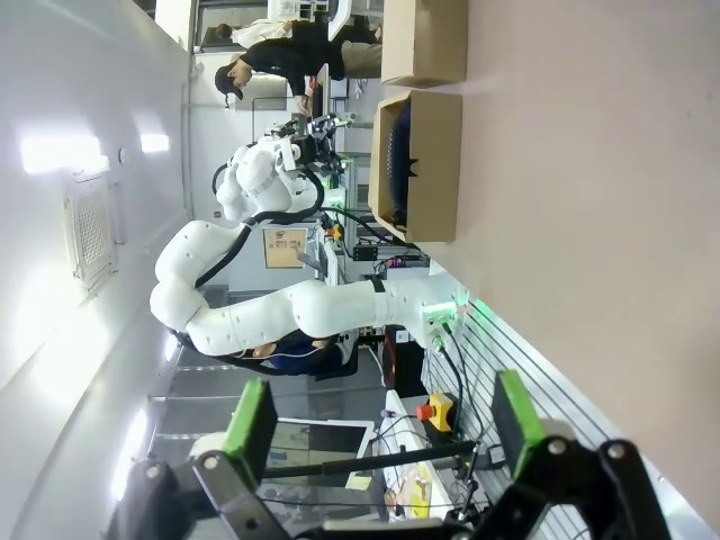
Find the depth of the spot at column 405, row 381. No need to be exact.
About 2.4 metres
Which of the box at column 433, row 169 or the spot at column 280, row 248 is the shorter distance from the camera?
The box at column 433, row 169
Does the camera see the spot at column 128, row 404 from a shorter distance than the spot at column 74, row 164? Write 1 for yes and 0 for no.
0
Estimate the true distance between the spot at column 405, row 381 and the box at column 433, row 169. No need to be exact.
About 1.9 metres
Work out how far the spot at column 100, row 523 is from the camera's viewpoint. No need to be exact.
About 2.2 metres
